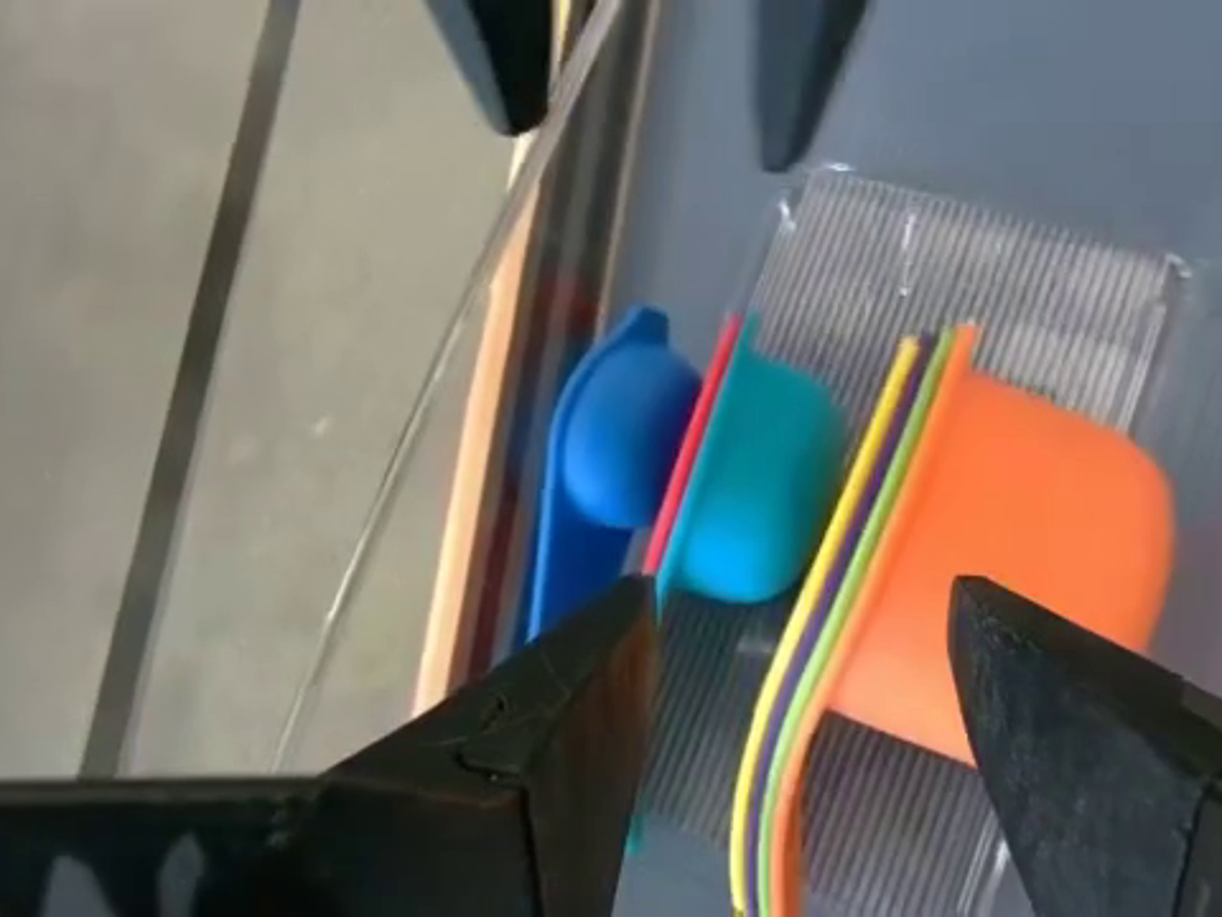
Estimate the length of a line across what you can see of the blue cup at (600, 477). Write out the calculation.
Physical size ≈ 2.9 cm
Edges: (548, 460), (660, 497)
Size in pixels = √((660 - 548)² + (497 - 460)²) = 118 px
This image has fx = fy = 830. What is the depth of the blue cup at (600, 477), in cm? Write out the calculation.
Distance = focal length · physical size / size in pixels = 830 · 2.9 / 118 = 20.4 cm
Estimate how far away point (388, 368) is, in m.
1.22
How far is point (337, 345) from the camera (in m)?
1.25
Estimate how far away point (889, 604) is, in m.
0.17
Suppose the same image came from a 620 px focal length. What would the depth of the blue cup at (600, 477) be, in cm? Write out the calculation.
Distance = focal length · physical size / size in pixels = 620 · 2.9 / 118 = 15.2 cm
